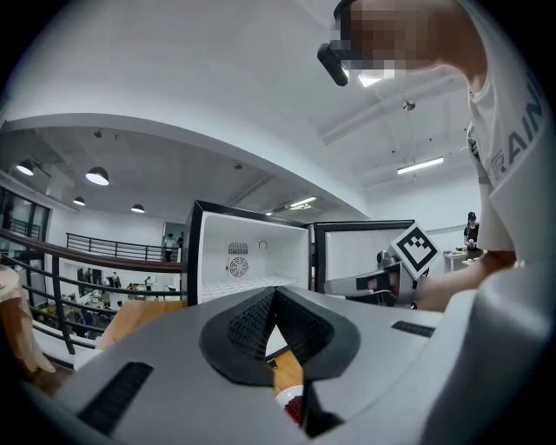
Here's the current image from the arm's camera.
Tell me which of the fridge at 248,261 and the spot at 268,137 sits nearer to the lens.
Out of the fridge at 248,261 and the spot at 268,137, closest to the camera is the fridge at 248,261.
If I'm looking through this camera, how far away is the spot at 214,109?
Looking through the camera, the spot at 214,109 is about 1.14 m away.
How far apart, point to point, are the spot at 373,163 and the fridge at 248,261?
Taking depth into account, the spot at 373,163 and the fridge at 248,261 are 4.32 m apart.
